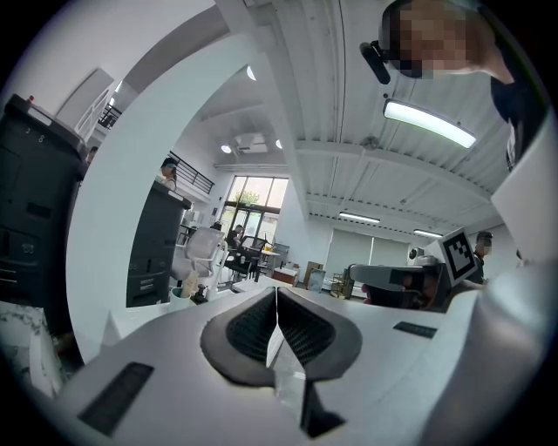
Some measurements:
**Question:** Is the surface at (x=392, y=190) nearer than 5 feet to the camera or not?
**Answer:** no

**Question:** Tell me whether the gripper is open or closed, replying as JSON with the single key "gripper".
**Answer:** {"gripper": "closed"}

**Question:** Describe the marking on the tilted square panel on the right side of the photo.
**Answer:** It has a blocky black-and-white pattern, like a fiducial marker.

**Question:** Give the depth of the point at pixel (x=178, y=298) relative to the camera.
**Answer:** 1.2 feet, roughly.

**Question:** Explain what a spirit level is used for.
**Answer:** A spirit level is used to check whether a surface is perfectly horizontal or vertical.

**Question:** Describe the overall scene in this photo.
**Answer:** A wide fisheye view shows a bright, white indoor workspace with a high ceiling, strip lights and tall windows at the far end. Pale surfaces fill the foreground around a dark gripper, with large black cases on the left and office chairs further back. A few people are around the room, including one leaning in at the upper right.

